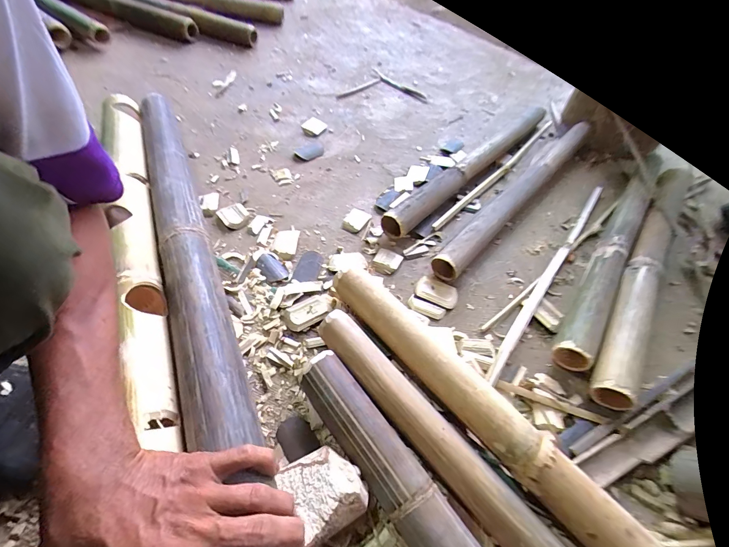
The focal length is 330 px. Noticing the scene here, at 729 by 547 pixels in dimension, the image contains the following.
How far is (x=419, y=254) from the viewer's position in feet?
1.921

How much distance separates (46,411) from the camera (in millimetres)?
227

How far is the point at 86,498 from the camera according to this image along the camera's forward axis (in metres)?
0.216

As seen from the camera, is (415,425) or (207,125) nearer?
(415,425)

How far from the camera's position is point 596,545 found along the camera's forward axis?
31.6 centimetres

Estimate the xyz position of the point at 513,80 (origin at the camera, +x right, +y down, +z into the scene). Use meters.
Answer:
(0.476, -0.618, 1.065)

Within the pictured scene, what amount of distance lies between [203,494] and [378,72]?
3.440 feet

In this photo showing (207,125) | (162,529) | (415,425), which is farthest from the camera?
(207,125)

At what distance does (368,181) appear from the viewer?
704mm

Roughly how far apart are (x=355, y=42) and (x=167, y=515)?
1.261m

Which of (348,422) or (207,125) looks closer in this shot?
(348,422)

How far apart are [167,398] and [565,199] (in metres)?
0.792

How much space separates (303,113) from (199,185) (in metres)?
0.343

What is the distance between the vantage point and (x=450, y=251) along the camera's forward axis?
0.533 metres

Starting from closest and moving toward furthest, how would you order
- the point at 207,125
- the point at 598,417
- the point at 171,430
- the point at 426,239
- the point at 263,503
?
the point at 263,503 → the point at 171,430 → the point at 598,417 → the point at 426,239 → the point at 207,125

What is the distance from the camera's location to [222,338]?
1.196ft

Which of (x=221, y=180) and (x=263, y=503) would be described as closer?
(x=263, y=503)

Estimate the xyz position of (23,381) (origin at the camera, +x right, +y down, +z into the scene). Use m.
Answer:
(-0.404, 0.127, 0.386)

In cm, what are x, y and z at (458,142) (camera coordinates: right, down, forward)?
(22.8, -31.8, 80.4)

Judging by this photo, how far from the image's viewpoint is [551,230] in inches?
25.73

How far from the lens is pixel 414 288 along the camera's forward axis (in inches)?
21.45

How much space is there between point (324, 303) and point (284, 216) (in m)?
0.207

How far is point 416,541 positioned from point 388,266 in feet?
1.199
